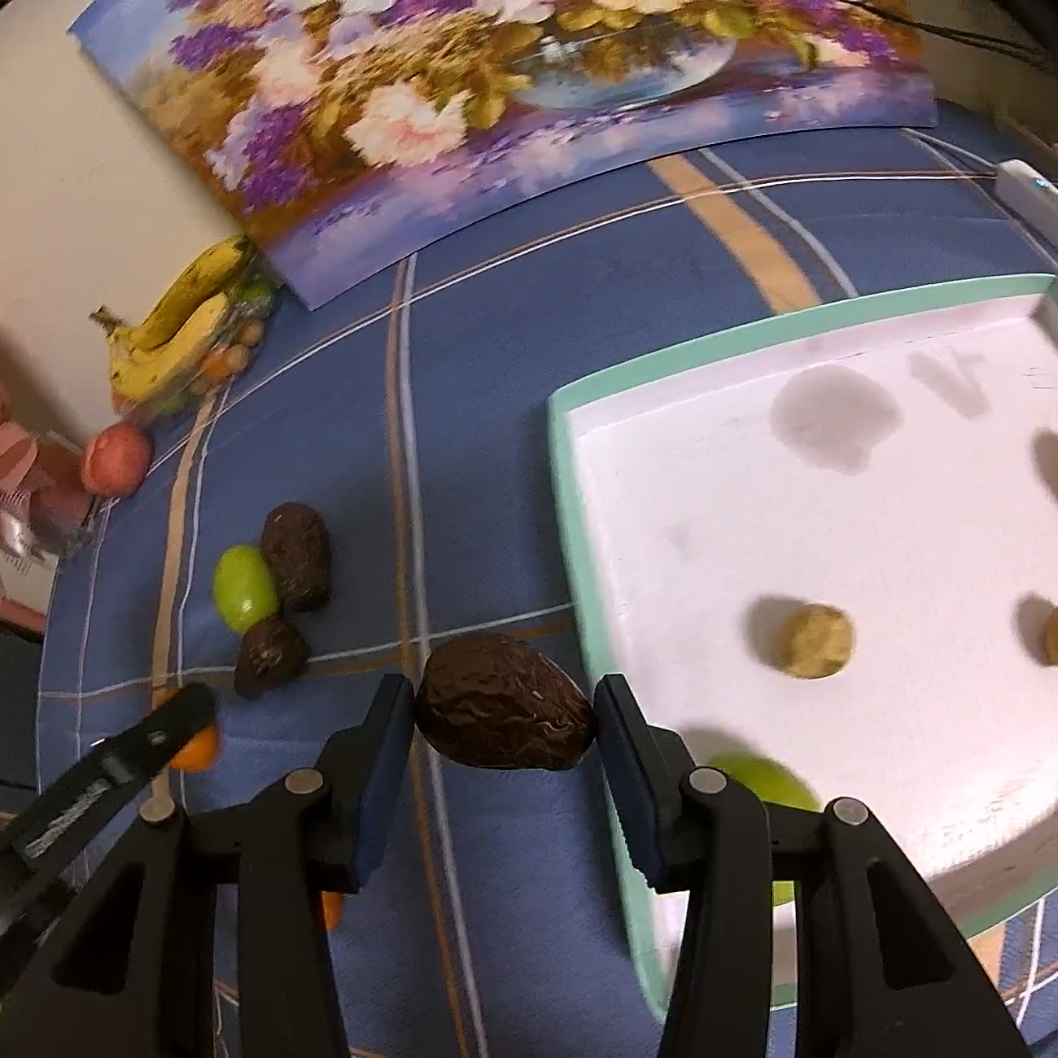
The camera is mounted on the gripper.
A gripper sweeps horizontally across the image from the right edge to the left edge. Which does it pass first, the green fruit at pixel (246, 596) or the brown fruit at pixel (494, 703)?
Answer:
The brown fruit
One statement says the green fruit at pixel (246, 596) is right of the image centre; another says it is left. Which should be accepted, the first or the second?
Answer:
The second
